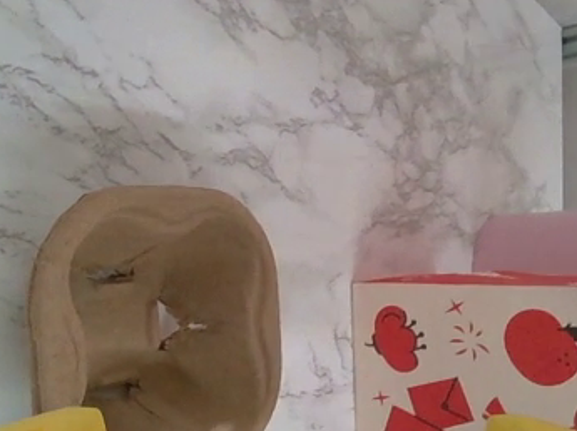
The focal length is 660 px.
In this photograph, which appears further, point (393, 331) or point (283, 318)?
point (393, 331)

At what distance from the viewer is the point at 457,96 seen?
518 millimetres

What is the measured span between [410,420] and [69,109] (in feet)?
0.809

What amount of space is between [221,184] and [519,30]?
1.429 feet

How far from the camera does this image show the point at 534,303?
324mm

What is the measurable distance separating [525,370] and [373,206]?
0.138 m

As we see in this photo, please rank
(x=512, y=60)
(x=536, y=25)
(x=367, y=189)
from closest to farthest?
1. (x=367, y=189)
2. (x=512, y=60)
3. (x=536, y=25)

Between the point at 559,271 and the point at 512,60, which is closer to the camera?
the point at 559,271

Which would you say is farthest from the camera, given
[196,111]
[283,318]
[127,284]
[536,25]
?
[536,25]

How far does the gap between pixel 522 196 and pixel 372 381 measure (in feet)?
1.015

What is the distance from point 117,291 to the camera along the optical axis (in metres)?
0.254

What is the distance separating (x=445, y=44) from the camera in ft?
1.664

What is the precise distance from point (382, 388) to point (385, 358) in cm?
1.8

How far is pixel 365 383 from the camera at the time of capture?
0.384 m

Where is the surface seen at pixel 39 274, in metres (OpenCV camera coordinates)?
(-0.073, 0.017, 0.190)

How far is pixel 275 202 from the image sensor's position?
13.51 inches

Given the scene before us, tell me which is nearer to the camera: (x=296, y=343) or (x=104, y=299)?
(x=104, y=299)

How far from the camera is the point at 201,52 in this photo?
310mm

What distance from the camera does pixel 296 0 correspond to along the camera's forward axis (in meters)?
0.368

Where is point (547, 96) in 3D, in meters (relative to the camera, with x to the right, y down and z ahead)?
(0.271, -0.124, 0.685)

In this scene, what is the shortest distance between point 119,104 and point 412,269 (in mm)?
248

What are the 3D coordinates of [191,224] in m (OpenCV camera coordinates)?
(-0.035, 0.004, 0.238)

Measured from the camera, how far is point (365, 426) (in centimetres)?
38.3
